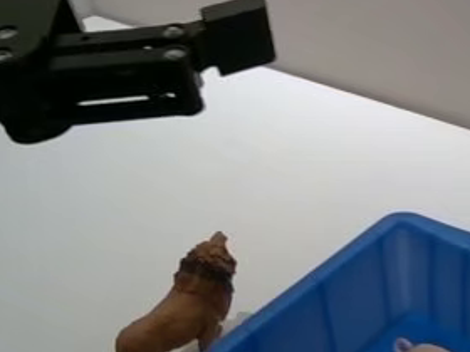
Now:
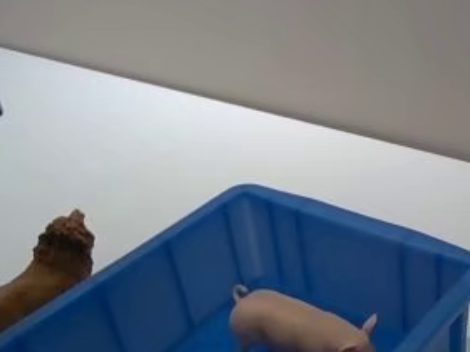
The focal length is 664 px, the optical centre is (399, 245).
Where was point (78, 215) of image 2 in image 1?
[221, 239]
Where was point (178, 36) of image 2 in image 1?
[310, 22]
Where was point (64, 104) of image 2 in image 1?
hidden
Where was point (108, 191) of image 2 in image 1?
[239, 195]
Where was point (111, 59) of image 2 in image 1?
hidden
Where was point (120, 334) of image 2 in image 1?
out of view
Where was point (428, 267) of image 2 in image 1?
out of view
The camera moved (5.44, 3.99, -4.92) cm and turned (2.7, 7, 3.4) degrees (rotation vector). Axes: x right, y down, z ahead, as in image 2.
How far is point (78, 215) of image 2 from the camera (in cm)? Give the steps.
Match in image 1: (221, 239)
Lens distortion: small
With the camera's turn undone = (221, 239) rotated by (-2.7, -7, -3.4) degrees = (131, 284)
Disparity in y = 284 - 215 = 69 px
Pixels from centre = 284 - 245 = 39 px
Depth = (focal length * move down - pixels from centre * move ahead) / disparity = (664 * 3.99 - 39 * (-4.92)) / 69 = (2649.36 - (-191.88)) / 69 = 2841.24 / 69 = 41.2 cm
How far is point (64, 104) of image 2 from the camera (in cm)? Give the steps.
Match in image 1: hidden, so can't triangulate
Depth by eye ~ 71.9 cm
